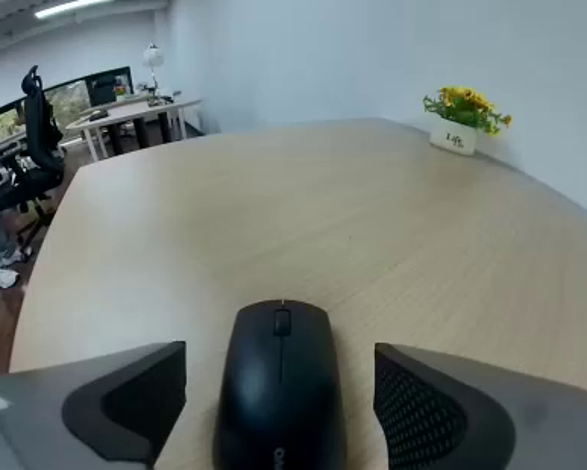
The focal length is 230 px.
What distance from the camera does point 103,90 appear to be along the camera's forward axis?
9.339 feet

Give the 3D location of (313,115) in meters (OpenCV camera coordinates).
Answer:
(0.111, -0.646, 1.162)

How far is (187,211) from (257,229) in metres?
0.09

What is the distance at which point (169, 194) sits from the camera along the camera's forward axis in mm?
285

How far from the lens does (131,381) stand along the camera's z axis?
0.06 meters

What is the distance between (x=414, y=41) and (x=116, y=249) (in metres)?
0.99

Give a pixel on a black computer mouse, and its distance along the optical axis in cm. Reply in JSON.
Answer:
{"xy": [278, 407], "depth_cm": 8.5}

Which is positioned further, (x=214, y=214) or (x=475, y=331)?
(x=214, y=214)

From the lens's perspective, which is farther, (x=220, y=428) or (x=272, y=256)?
(x=272, y=256)

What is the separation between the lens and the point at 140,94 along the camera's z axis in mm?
2193

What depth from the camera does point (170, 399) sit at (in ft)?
0.26

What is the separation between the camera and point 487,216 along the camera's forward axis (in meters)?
0.27

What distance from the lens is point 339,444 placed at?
7.9 centimetres

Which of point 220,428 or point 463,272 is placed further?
point 463,272

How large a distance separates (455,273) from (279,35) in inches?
60.84

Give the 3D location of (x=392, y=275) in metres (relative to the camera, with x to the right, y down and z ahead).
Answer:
(0.083, 0.033, 0.183)

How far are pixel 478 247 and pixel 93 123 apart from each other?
1688 millimetres

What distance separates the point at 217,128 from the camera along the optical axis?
243.2cm
